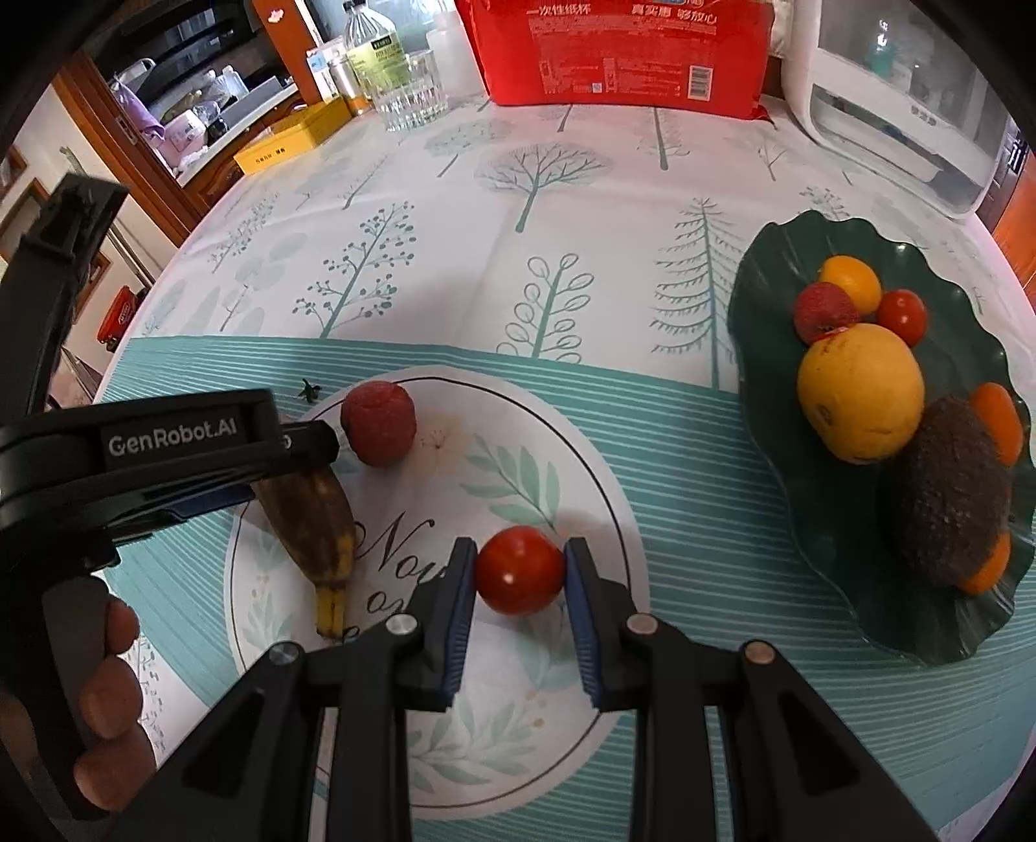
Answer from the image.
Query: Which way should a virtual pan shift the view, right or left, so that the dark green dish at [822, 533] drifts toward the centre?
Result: right
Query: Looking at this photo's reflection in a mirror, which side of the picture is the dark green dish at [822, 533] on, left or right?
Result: left
